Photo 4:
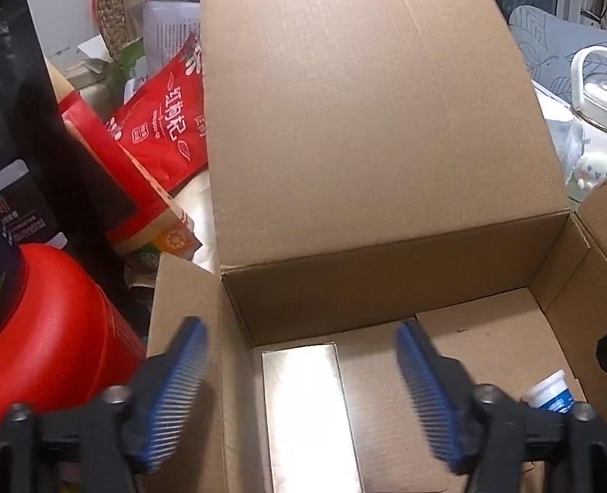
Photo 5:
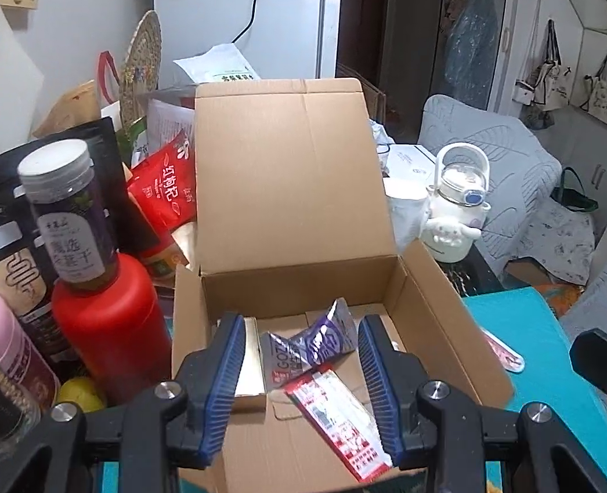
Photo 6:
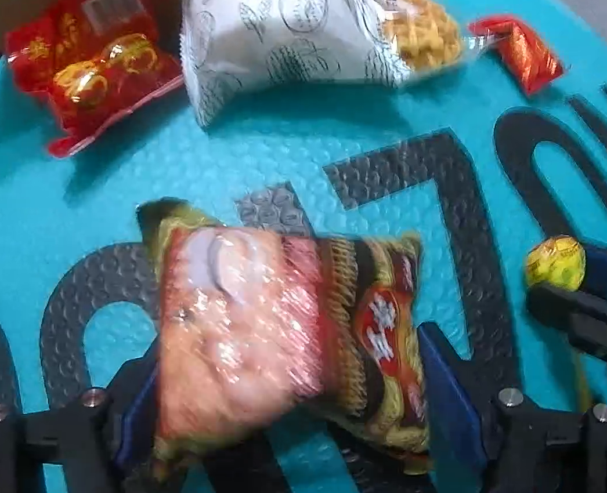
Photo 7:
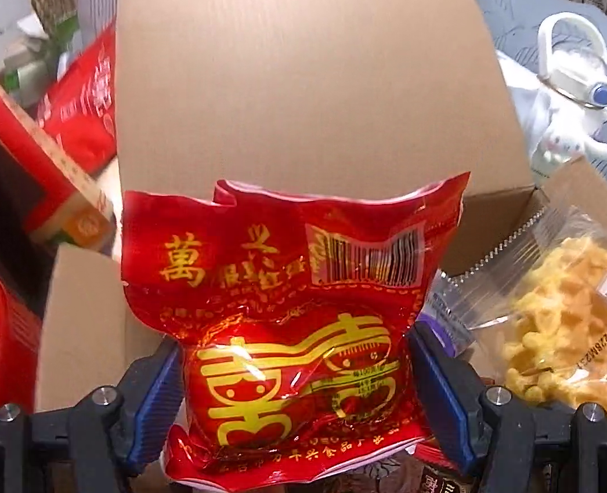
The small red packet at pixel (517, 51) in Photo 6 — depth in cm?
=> Around 16.4 cm
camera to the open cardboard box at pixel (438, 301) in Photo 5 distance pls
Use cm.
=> Around 34.8 cm
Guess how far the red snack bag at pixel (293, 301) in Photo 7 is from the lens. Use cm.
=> Around 8.9 cm
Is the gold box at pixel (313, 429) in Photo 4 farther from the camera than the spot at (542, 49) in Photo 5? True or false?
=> False
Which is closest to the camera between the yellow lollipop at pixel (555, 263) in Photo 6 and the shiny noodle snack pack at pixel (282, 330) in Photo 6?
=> The shiny noodle snack pack
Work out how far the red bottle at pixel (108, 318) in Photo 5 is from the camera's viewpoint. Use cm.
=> Around 25.3 cm
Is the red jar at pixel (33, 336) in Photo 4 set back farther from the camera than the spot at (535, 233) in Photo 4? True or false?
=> False
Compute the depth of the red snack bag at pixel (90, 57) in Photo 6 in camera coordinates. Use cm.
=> Around 13.8 cm
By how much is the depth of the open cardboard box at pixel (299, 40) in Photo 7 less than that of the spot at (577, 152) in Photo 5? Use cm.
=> 153.9 cm
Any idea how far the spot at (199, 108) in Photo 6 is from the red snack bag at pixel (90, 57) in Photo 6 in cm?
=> Around 7.0 cm
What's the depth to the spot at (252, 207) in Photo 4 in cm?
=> Around 18.6 cm
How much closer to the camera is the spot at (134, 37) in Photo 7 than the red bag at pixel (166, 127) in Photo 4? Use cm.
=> 13.3 cm
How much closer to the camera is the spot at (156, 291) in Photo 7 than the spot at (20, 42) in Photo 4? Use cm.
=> 2.5 cm
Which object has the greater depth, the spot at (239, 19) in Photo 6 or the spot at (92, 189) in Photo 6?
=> The spot at (92, 189) in Photo 6
